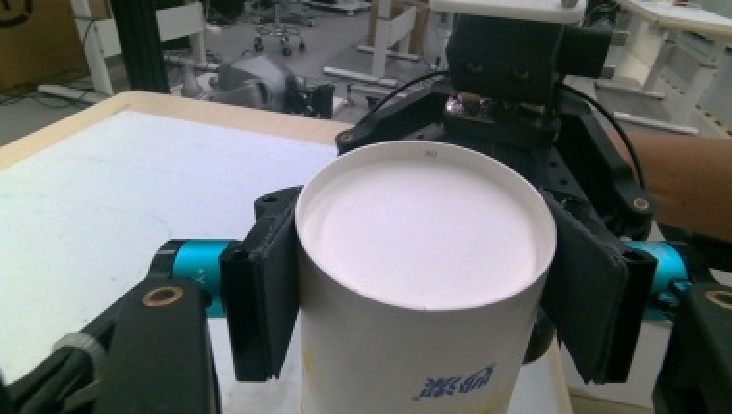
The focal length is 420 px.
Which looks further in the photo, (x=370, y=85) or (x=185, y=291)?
(x=370, y=85)

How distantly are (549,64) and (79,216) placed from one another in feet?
1.246

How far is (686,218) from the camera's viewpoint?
0.262 meters

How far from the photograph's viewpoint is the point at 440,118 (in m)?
0.196

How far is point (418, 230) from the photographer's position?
9.2cm

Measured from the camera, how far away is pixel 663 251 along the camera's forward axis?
79 mm

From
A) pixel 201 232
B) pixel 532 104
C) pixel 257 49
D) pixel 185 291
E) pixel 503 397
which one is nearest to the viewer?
pixel 185 291

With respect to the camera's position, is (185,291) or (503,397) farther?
(503,397)

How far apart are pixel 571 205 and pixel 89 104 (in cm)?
239.5

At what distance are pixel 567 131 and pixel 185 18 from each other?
8.395 feet

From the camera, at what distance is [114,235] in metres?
0.344

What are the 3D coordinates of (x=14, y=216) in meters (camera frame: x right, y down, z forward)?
(-0.292, 0.008, 0.352)

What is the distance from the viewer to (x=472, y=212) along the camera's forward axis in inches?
3.79

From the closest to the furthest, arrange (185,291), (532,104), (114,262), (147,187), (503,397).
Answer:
1. (185,291)
2. (503,397)
3. (532,104)
4. (114,262)
5. (147,187)

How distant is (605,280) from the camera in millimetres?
74

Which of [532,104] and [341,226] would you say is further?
[532,104]

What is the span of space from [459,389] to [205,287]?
0.054m

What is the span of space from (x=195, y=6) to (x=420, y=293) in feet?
8.835

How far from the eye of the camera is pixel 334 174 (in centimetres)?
10.5

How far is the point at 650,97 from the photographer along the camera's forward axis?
3256mm

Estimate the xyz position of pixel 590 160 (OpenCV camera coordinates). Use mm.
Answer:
(90, -19, 164)

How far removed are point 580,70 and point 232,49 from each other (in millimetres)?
3297

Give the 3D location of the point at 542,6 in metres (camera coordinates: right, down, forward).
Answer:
(0.059, -0.067, 0.138)
